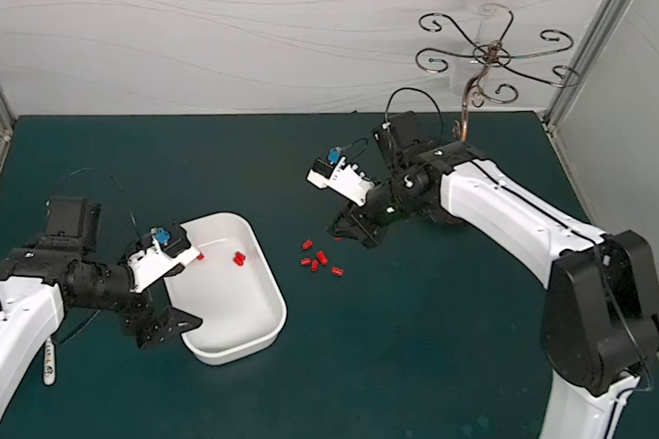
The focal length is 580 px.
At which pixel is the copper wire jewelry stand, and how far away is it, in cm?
(492, 61), 88.0 cm
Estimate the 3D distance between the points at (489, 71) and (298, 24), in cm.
39.0
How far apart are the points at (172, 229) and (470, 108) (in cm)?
56.7
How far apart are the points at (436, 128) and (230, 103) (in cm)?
55.0
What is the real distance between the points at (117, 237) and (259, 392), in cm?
34.3
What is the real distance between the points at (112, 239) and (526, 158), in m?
0.882
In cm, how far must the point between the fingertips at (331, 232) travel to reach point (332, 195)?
9.9
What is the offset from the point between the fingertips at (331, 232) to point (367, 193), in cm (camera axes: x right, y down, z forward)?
4.3, -6.4, -8.0
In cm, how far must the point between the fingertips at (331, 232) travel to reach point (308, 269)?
12.3
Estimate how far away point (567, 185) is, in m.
1.142
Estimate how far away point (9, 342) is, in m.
0.509
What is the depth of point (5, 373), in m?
0.490
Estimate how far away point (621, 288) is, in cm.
54.9
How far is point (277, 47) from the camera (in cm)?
114.3
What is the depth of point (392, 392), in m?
0.897
